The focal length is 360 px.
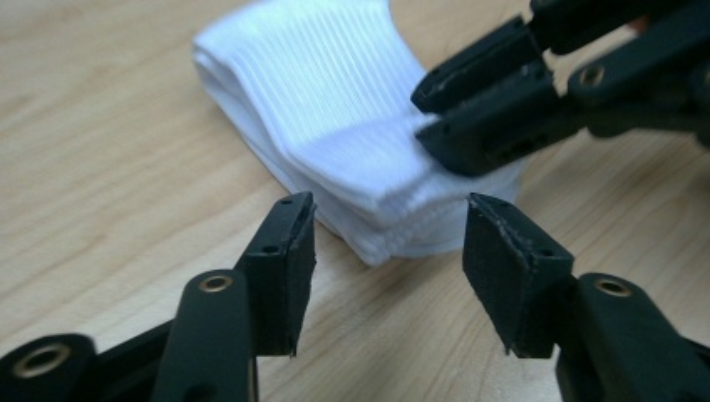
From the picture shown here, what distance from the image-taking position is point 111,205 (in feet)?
0.457

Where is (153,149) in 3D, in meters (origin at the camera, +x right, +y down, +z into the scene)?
(-0.086, -0.022, 0.155)

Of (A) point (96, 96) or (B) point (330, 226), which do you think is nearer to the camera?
(B) point (330, 226)

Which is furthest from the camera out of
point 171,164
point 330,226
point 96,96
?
point 96,96

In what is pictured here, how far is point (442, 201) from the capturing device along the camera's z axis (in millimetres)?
105

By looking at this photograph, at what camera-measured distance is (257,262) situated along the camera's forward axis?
6.8 cm

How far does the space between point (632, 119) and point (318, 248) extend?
98 millimetres

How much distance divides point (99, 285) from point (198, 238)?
0.034 m

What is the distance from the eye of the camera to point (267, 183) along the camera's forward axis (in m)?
0.147

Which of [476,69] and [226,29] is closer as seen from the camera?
[476,69]

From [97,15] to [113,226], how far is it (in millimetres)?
149

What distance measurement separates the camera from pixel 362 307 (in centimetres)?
12.1

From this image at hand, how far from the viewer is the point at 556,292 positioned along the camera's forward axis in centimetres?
6.6

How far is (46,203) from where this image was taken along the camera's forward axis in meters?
0.139

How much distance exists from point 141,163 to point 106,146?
0.065 feet

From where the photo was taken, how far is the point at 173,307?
0.119 meters

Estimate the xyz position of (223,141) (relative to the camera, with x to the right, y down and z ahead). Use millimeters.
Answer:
(-58, -26, 159)

